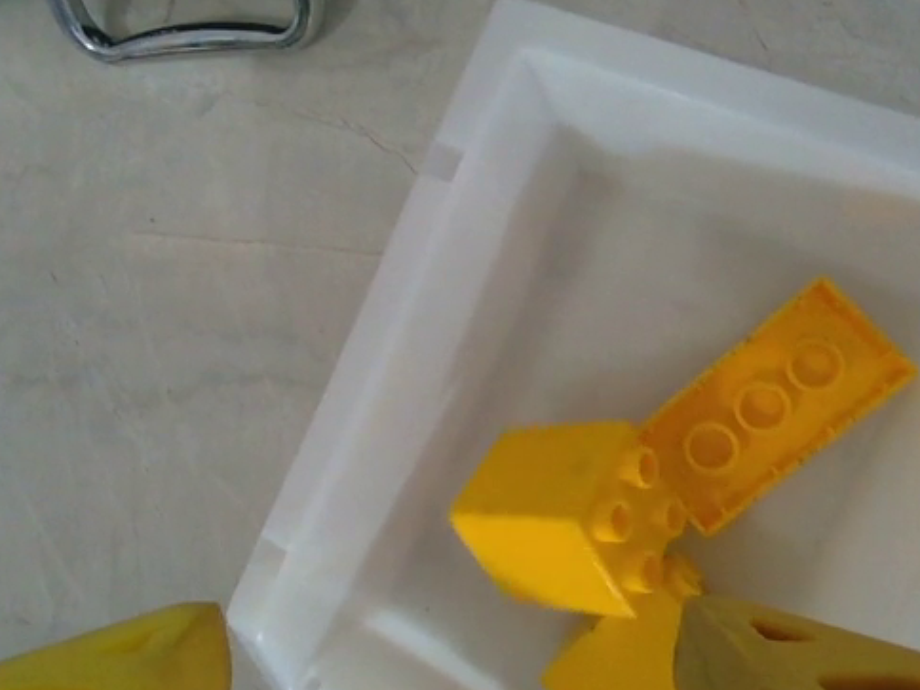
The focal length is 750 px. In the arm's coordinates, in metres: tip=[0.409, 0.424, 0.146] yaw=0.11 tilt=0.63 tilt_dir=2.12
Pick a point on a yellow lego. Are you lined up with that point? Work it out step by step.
Yellow lego: at (567, 517)
Going straight down, the gripper lands at: (549, 554)
Gap right in the picture ≈ 0.005 m
Gap up in the picture ≈ 0.009 m
Picture right, in the arm's axes = (cos(yaw), sin(yaw)) = (cos(0.11), sin(0.11)) = (0.994, 0.110)
Picture up, in the arm's axes = (-sin(yaw), cos(yaw)) = (-0.110, 0.994)
Move = gap right × picture right + gap up × picture up = 0.005 × (0.994, 0.110) + 0.009 × (-0.110, 0.994) = (0.004, 0.009) m
New position = tip + move = (0.409, 0.424) + (0.004, 0.009) = (0.413, 0.433) m
Distance to move = √(0.004² + 0.009²) = 0.010 m
Lined up (within 0.02 m)? 0.010 < 0.02, so yes
